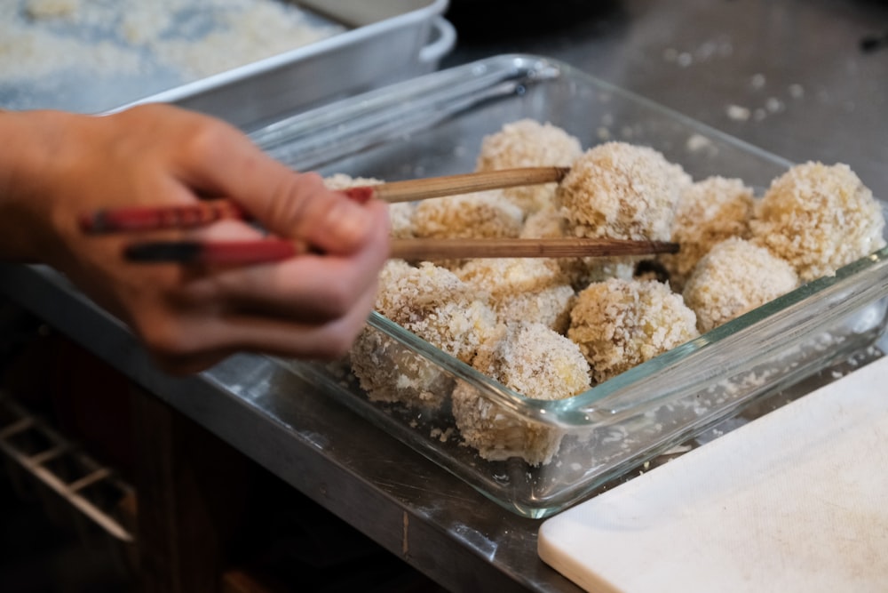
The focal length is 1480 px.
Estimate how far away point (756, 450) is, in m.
0.636
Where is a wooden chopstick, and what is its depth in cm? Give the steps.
Pixel: (395, 252)
Opposite edges: (124, 252), (675, 247)
Apparent size = √((675 − 124)² + (252 − 247)²) = 551 px
Actual size ≈ 20.2 cm
Distance = focal length × actual size ÷ apparent size = 1480 × 20.2 ÷ 551 = 54.3 cm
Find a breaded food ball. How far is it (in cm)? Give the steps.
Pixel: (426, 320)
Opposite edges: (375, 400), (456, 277)
Apparent size = √((456 − 375)² + (400 − 277)²) = 147 px
Actual size ≈ 6.2 cm
Distance = focal length × actual size ÷ apparent size = 1480 × 6.2 ÷ 147 = 62.4 cm
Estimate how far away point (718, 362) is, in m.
0.611
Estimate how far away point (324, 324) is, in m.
0.478
